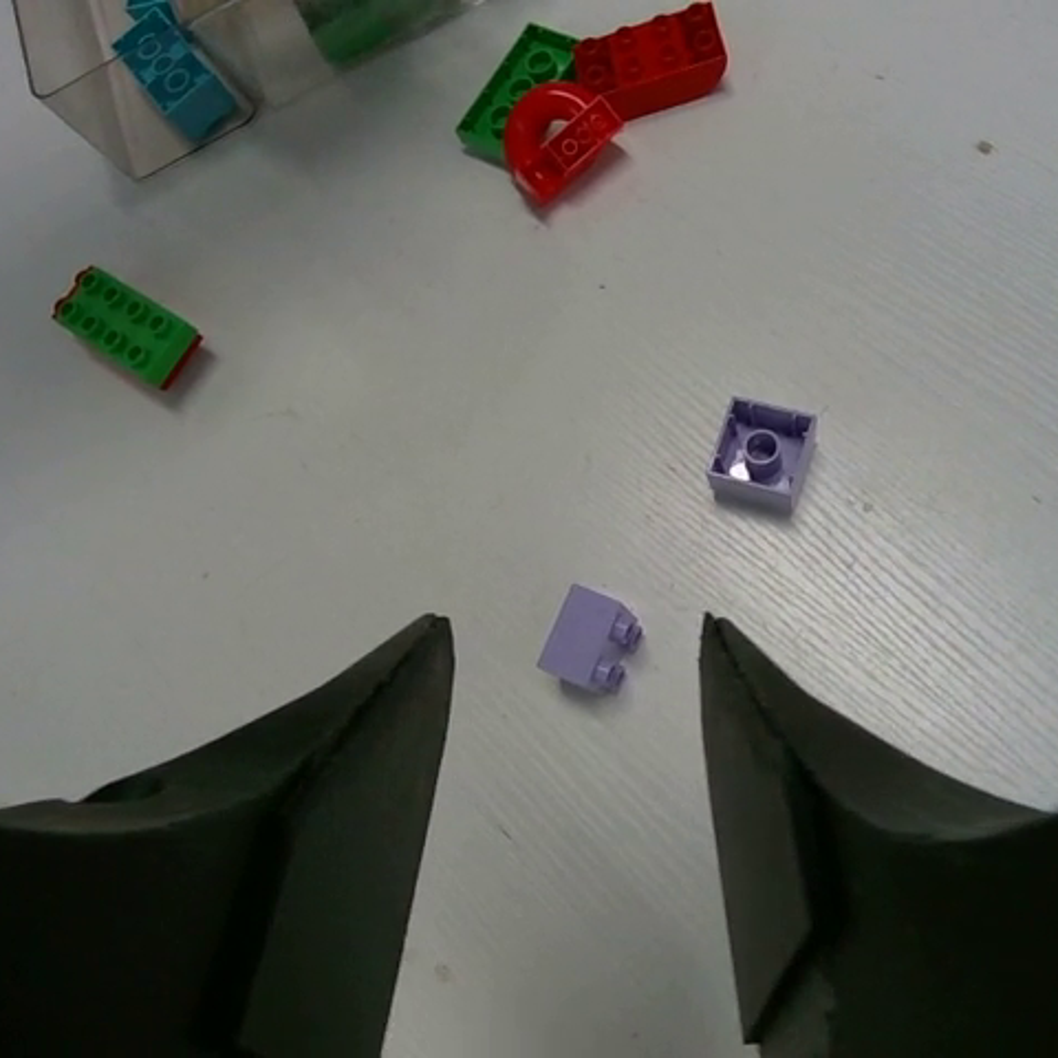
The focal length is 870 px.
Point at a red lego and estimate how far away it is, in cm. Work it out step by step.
Pixel: (657, 65)
Endpoints: (586, 86), (722, 42)
Size in pixels = √((722 − 586)² + (86 − 42)²) = 143 px
Real size ≈ 6.0 cm
Depth = focal length × real size / size in pixels = 870 × 6.0 / 143 = 36.5 cm
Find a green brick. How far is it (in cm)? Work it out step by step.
Pixel: (109, 314)
Endpoints: (106, 358), (144, 296)
Size in pixels = √((144 − 106)² + (358 − 296)²) = 73 px
Real size ≈ 3.2 cm
Depth = focal length × real size / size in pixels = 870 × 3.2 / 73 = 38.1 cm
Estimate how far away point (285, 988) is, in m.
0.078
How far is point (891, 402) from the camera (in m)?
0.325
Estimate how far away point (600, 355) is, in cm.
35.6
